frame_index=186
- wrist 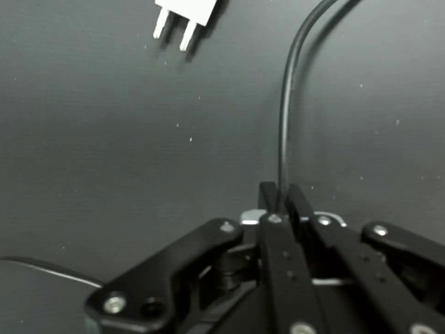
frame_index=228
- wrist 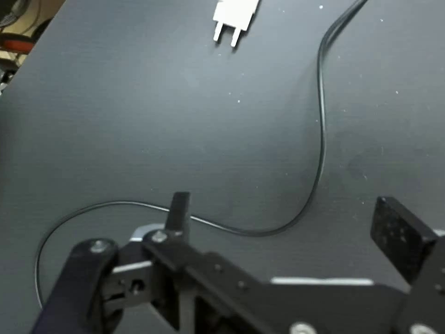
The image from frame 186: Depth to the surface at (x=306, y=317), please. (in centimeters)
about 7.2 centimeters
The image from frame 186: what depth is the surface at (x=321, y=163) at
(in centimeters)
about 21.2 centimeters
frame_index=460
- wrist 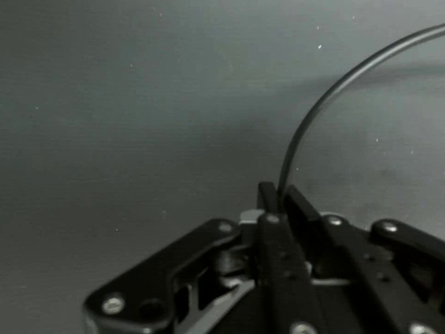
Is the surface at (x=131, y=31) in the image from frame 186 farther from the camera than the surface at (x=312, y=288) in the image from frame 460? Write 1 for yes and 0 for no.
1
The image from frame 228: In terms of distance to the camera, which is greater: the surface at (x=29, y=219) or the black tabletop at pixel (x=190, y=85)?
the surface at (x=29, y=219)
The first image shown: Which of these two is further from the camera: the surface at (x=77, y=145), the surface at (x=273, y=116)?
the surface at (x=77, y=145)
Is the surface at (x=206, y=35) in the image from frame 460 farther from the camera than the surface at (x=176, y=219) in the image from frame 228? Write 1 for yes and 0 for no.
1
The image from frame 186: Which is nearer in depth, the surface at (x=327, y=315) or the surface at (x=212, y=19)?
the surface at (x=327, y=315)
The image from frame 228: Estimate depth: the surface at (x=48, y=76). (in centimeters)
about 39.3 centimeters
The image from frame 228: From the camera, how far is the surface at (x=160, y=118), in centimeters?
about 38.4 centimeters
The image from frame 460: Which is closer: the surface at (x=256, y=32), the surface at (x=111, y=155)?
the surface at (x=256, y=32)
